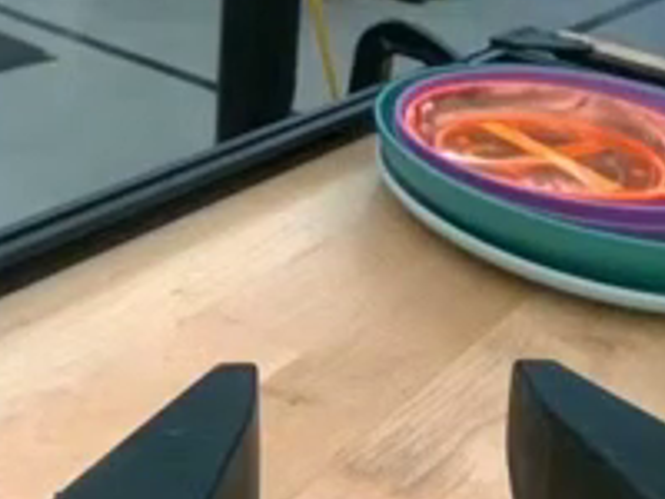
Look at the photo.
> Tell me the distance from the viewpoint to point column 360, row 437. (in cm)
The camera is 39.4 cm from point column 360, row 437.
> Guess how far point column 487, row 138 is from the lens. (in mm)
It's 578 mm away.
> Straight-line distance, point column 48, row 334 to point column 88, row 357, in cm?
2.3 cm
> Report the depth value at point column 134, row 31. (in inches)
Depth: 150.1 in.
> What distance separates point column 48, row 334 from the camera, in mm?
Estimated at 423 mm.
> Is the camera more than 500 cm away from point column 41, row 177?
No.
